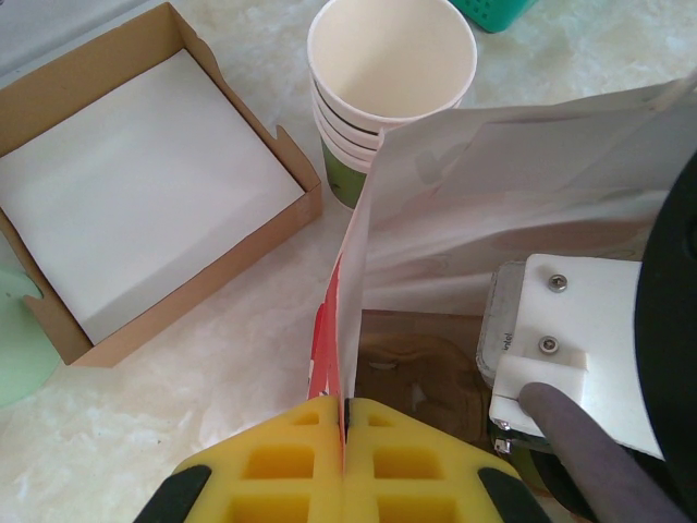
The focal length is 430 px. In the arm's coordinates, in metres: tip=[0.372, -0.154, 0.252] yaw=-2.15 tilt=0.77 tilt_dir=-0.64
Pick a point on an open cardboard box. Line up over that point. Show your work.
Open cardboard box: at (142, 185)
Spot straight below the gripper: (327, 409)
Offset right in the picture ≈ -0.156 m
Offset up in the picture ≈ 0.174 m
Picture right, in the arm's axes = (cos(yaw), sin(yaw)) = (cos(-2.15), sin(-2.15)) = (-0.547, -0.837)
Picture up, in the arm's axes = (-sin(yaw), cos(yaw)) = (0.837, -0.547)
Move = offset right × picture right + offset up × picture up = -0.156 × (-0.547, -0.837) + 0.174 × (0.837, -0.547) = (0.231, 0.035) m
Goal = tip + move = (0.372, -0.154) + (0.231, 0.035) = (0.603, -0.119) m
Length of the move = √(0.231² + 0.035²) = 0.234 m
Lined up to begin with (within 0.02 m)? 0.234 ≥ 0.02, so no
